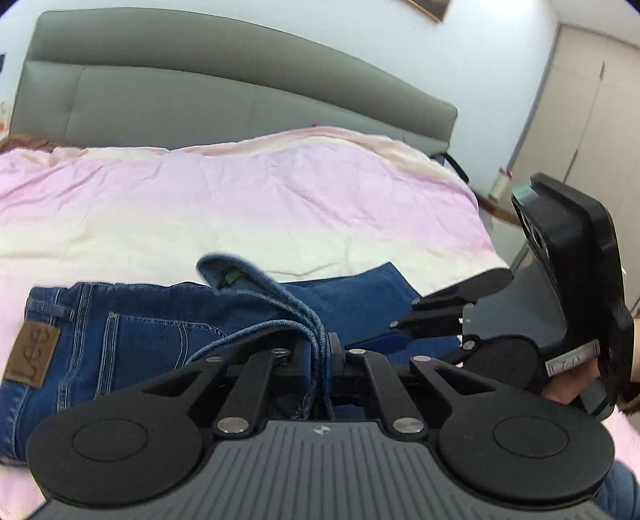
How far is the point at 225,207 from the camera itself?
0.574 metres

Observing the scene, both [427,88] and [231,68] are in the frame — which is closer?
[231,68]

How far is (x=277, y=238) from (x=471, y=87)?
1623 millimetres

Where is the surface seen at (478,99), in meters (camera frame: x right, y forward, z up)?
(0.962, 1.428, 1.039)

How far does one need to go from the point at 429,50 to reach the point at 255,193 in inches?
50.57

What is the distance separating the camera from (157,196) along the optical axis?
1.700 ft

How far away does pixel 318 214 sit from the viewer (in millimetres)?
695

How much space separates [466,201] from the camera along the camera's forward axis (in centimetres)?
103.9

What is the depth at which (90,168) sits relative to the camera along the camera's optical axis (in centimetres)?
51.2

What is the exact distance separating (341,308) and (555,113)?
2222mm

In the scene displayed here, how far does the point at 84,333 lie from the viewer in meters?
0.239

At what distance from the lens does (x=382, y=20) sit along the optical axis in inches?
39.61

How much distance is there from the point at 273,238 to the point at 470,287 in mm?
413

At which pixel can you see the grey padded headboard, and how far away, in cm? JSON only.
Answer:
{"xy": [200, 92], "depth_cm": 81.1}

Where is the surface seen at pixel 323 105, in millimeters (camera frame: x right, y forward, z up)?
(4, 1015, 619)

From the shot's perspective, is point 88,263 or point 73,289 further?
point 88,263

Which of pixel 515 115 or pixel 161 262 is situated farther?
pixel 515 115

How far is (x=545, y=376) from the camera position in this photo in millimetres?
115
